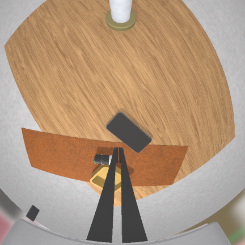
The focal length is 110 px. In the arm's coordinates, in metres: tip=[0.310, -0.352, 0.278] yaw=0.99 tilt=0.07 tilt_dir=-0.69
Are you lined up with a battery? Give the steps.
Battery: pixel (102, 159)
Going straight down, the gripper lands at: (119, 115)
Error right in the image ≈ -0.050 m
Error up in the image ≈ -0.139 m
Image right, in the arm's axes = (cos(yaw), sin(yaw)) = (cos(0.99), sin(0.99)) = (0.549, 0.836)
Image up, in the arm's axes = (-sin(yaw), cos(yaw)) = (-0.836, 0.549)
Move = error right · image right + error up · image up = -0.050 · (0.549, 0.836) + (-0.139) · (-0.836, 0.549) = (0.089, -0.118) m
New position = tip + move = (0.310, -0.352) + (0.089, -0.118) = (0.399, -0.470) m
Distance to move = √(0.089² + (-0.118)²) = 0.148 m
Lined up (within 0.02 m)? 0.148 ≥ 0.02, so no
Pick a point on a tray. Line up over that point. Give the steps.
Tray: pixel (102, 176)
Going straight down, the gripper lands at: (119, 115)
Error right in the image ≈ -0.059 m
Error up in the image ≈ -0.241 m
Image right, in the arm's axes = (cos(yaw), sin(yaw)) = (cos(0.99), sin(0.99)) = (0.549, 0.836)
Image up, in the arm's axes = (-sin(yaw), cos(yaw)) = (-0.836, 0.549)
Move = error right · image right + error up · image up = -0.059 · (0.549, 0.836) + (-0.241) · (-0.836, 0.549) = (0.169, -0.182) m
New position = tip + move = (0.310, -0.352) + (0.169, -0.182) = (0.479, -0.534) m
Distance to move = √(0.169² + (-0.182)²) = 0.248 m
Lined up already (within 0.02 m)? 0.248 ≥ 0.02, so no
